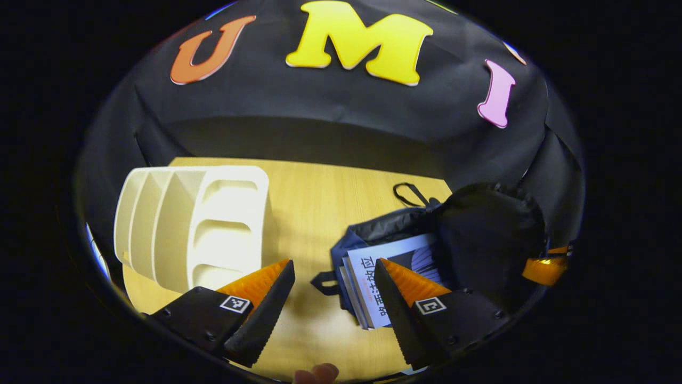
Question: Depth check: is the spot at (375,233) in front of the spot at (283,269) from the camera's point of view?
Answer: no

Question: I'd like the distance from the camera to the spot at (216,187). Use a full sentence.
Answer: Seen from the camera, the spot at (216,187) lies at a depth of 184 mm.

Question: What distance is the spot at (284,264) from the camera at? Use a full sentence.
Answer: The picture puts the spot at (284,264) at a depth of 134 mm.

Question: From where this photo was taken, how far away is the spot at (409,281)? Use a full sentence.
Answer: The spot at (409,281) is at a depth of 101 mm.

